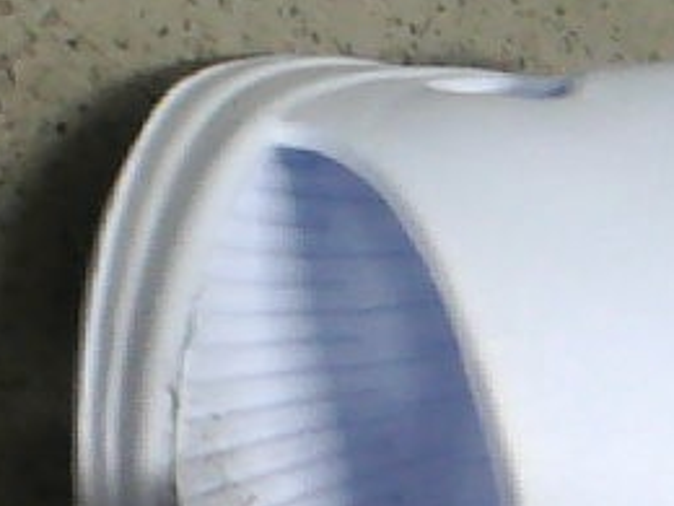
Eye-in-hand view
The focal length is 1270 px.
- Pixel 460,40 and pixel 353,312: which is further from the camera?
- Pixel 460,40
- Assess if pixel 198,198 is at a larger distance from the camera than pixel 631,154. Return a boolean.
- False
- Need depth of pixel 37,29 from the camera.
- 170 mm
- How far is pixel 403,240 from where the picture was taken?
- 168 mm
